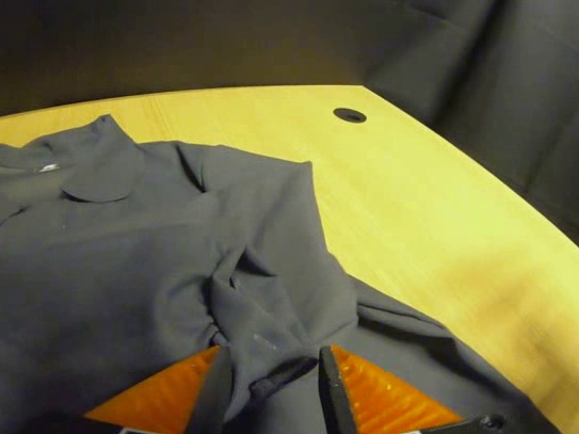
how far past pixel <159, 432> is pixel <375, 140>, depth-wise
[cm]
39 centimetres.
Compare pixel <272, 14> with pixel <529, 99>: which one is closer to the camera?
Pixel <272, 14>.
need distance pixel <375, 140> to pixel <85, 374>
[cm]
45 centimetres.
Is it more than 6 centimetres from the camera to pixel <85, 374>? Write 1 for yes and 0 for no.
1
In three-dimensional space, how far apart are pixel <272, 14> and pixel <523, 29>? [cm]
48 centimetres.
